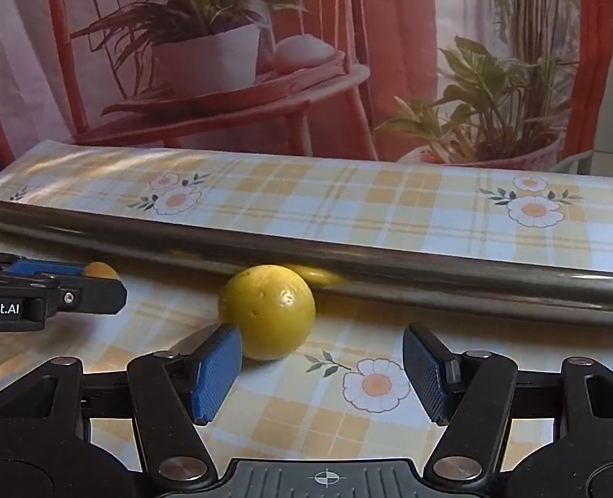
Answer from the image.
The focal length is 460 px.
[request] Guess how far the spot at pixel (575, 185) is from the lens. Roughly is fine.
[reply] It's roughly 30 cm from the lens.
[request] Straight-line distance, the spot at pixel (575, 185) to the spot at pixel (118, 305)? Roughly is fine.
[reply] About 31 cm, straight-line.
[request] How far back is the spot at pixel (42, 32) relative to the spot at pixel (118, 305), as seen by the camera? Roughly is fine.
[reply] Looks like 25 cm.
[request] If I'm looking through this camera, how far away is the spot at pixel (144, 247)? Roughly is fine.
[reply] Maybe 28 cm.
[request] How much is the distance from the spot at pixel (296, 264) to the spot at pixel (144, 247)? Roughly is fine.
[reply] My estimate is 11 cm.
